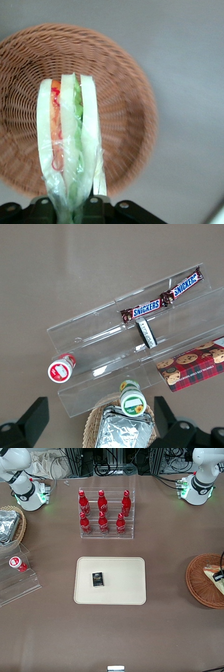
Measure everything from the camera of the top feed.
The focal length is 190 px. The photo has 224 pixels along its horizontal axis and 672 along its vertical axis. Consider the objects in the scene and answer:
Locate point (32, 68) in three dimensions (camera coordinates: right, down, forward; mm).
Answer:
(-131, -71, 304)

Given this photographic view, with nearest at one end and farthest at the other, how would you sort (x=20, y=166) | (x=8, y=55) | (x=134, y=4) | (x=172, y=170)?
(x=8, y=55) < (x=134, y=4) < (x=20, y=166) < (x=172, y=170)

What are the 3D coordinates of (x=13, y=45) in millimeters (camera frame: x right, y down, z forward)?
(-139, -94, 258)

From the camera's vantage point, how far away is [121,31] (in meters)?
0.30

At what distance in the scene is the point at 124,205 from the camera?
0.11 metres

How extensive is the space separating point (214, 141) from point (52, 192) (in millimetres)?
324

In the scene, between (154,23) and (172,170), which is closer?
(154,23)

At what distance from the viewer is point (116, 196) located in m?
0.38

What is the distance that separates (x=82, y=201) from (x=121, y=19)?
27.2 centimetres

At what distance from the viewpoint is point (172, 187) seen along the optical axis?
378 mm

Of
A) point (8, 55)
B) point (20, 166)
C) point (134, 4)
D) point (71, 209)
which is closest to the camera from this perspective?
point (71, 209)

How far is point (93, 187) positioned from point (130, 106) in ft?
0.65

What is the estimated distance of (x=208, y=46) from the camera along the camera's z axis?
12.26 inches

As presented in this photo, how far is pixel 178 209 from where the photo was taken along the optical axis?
391mm

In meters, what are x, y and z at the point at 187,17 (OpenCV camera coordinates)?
(0.116, -0.146, 0.300)

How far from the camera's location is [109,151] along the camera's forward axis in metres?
0.34

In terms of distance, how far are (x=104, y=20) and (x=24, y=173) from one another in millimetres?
297

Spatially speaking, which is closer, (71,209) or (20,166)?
(71,209)

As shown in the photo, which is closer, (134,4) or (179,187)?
(134,4)

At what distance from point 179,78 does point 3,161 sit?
0.33m

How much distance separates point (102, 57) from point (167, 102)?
0.14m

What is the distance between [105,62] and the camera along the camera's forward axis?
291 millimetres

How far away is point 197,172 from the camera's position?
369 mm
